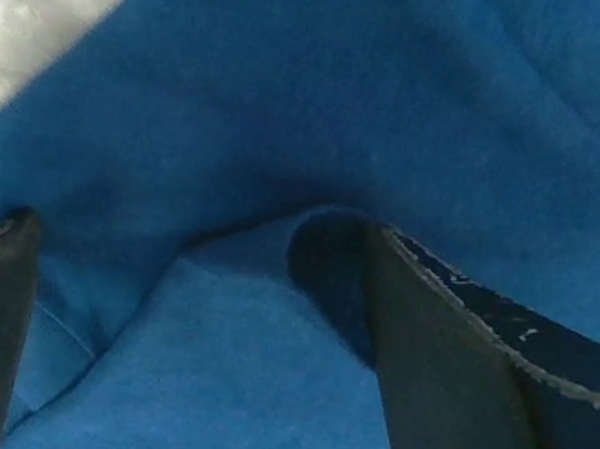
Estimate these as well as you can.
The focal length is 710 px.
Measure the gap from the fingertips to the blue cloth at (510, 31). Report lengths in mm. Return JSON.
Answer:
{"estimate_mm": 73}
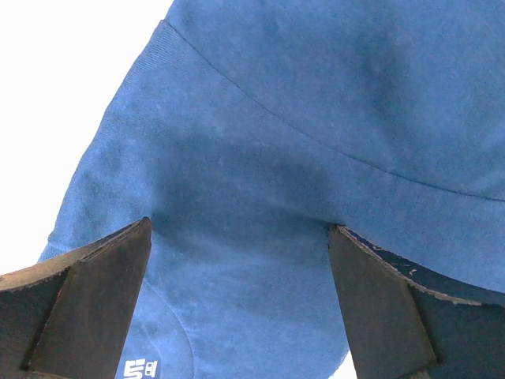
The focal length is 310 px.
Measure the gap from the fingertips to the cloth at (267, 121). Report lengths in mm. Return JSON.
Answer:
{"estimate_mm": 52}
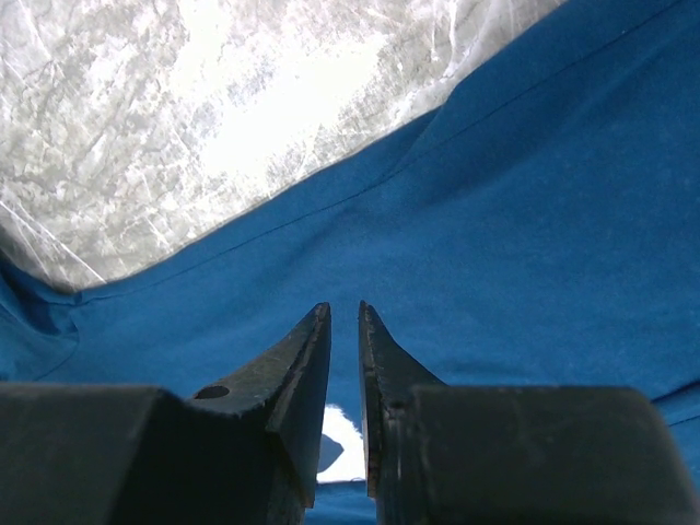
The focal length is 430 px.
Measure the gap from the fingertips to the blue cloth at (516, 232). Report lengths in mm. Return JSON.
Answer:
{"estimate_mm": 87}
